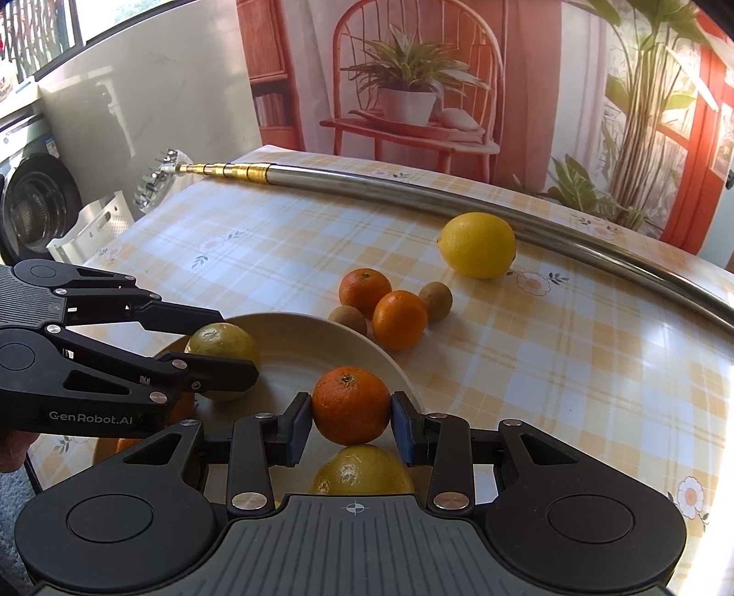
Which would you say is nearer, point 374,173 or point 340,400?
point 340,400

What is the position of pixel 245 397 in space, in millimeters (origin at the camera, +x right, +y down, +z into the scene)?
(-67, 49, 206)

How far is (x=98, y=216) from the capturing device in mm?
897

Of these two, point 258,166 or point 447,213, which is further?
point 258,166

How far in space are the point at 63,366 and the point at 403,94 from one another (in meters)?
0.777

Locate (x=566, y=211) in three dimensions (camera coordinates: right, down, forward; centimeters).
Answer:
(26.7, -13.6, 34.9)

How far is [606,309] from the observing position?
0.754ft

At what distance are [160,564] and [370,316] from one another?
206 millimetres

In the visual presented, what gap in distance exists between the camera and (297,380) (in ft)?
0.689

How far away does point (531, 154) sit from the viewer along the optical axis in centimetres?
57.0

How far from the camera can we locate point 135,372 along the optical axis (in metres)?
0.121

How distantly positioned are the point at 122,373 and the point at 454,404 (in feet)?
0.579

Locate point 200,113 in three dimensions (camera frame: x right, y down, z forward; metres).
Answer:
(-0.564, -0.775, 1.021)

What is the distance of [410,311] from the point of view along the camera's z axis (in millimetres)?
208

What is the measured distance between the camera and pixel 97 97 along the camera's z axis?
32.44 inches

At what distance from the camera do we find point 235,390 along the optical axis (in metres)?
0.170

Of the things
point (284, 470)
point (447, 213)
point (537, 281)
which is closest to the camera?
point (284, 470)

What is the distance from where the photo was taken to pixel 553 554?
0.037 metres

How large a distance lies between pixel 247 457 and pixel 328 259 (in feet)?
0.799

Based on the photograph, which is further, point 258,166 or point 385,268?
point 258,166

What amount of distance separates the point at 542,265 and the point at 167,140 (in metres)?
1.347

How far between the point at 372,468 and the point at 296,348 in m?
0.119

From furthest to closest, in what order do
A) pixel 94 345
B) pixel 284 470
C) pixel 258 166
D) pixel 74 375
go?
pixel 258 166 > pixel 284 470 > pixel 94 345 > pixel 74 375
